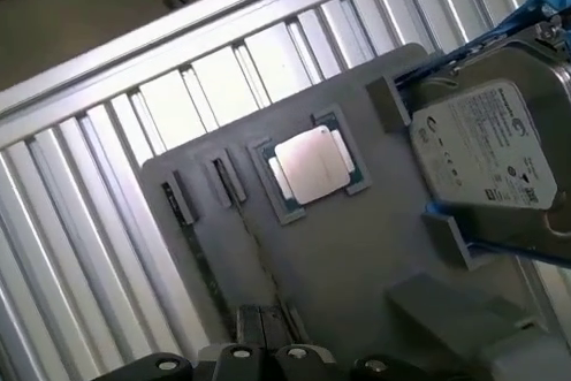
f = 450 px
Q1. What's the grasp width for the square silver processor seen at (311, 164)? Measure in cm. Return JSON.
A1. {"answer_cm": 4.9}

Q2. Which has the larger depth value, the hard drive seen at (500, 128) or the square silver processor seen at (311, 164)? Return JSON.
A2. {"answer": "square silver processor"}

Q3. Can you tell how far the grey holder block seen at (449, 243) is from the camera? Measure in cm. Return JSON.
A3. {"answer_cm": 27.5}

